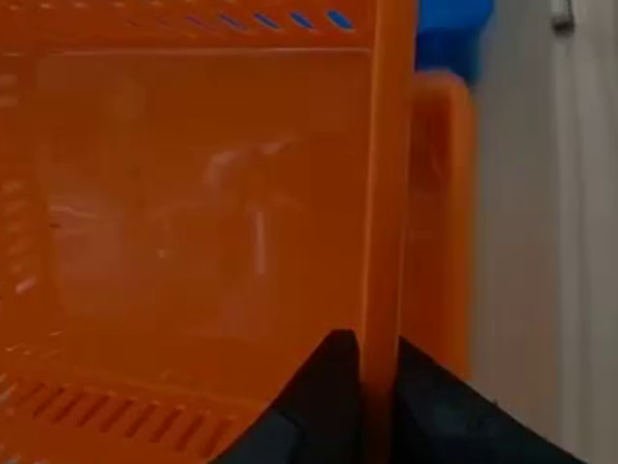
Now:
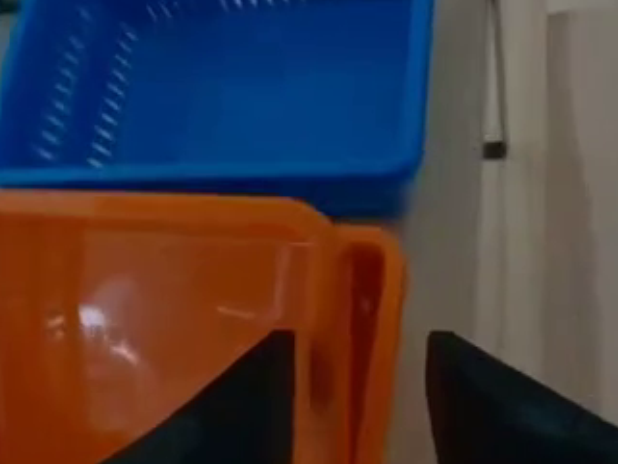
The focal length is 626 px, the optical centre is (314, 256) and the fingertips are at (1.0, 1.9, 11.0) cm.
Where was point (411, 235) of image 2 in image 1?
[482, 100]
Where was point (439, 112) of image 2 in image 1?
out of view
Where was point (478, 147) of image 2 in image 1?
[548, 20]
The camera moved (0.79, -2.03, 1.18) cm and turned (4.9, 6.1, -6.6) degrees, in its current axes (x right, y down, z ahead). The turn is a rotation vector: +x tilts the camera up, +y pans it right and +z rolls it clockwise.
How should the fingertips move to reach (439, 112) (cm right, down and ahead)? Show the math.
In image 1: out of view, so can't triangulate
Estimated depth ≈ 23.0 cm
Right of the camera = (x − centre x) × depth / focal length = (439 − 314) × 23.0 / 626 = 4.6 cm
Down from the camera = (y − centre y) × depth / focal length = (112 − 256) × 23.0 / 626 = -5.3 cm
Offset = (right, down, depth) − fingertips = (4.6, -5.3, 23.0) − (1.0, 1.9, 11.0) = (3.6, -7.2, 12.0) cm
Between the fingers? no
